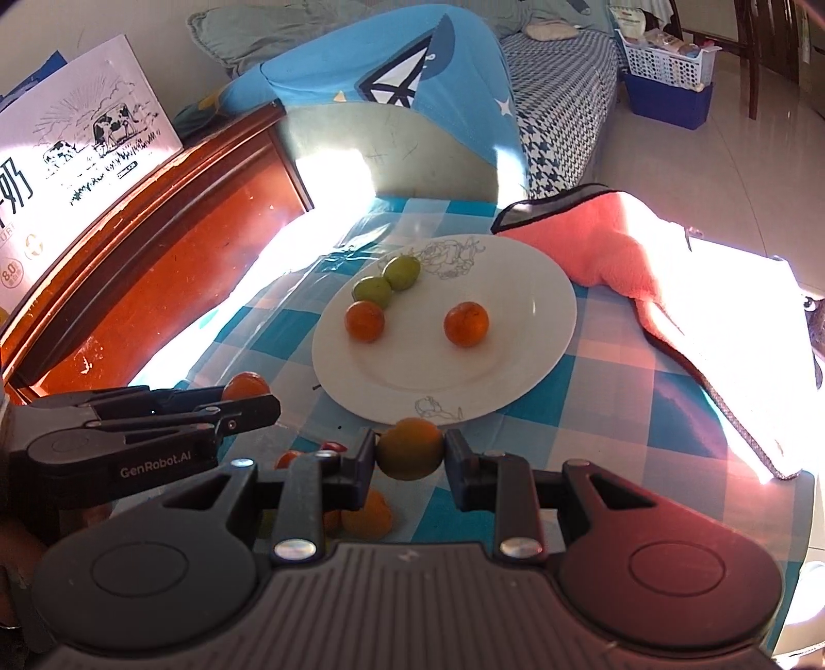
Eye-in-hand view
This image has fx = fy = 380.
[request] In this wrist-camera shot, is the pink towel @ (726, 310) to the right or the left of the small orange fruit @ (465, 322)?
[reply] right
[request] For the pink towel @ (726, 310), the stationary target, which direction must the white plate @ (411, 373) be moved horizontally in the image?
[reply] right
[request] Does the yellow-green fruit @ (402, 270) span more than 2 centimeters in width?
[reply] yep
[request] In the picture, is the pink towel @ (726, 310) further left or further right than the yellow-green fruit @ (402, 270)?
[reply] right
